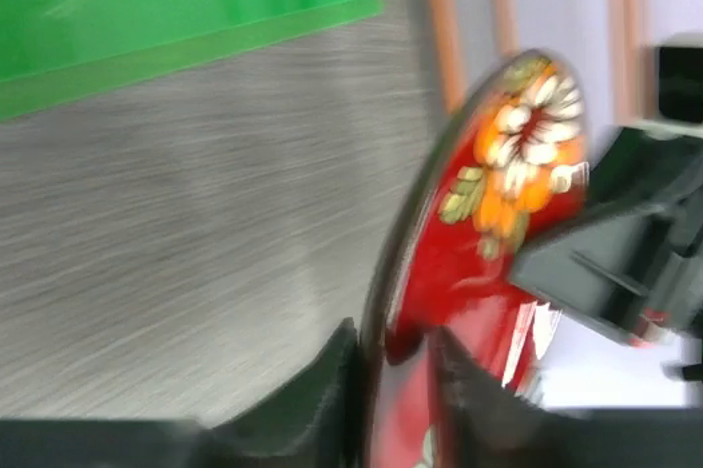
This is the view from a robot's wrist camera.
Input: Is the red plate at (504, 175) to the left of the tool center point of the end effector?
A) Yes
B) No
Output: B
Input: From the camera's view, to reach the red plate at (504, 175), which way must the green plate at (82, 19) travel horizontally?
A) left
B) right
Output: B
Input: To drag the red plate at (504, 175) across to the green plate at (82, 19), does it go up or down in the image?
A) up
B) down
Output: A
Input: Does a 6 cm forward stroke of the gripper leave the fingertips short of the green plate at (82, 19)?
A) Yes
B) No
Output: A
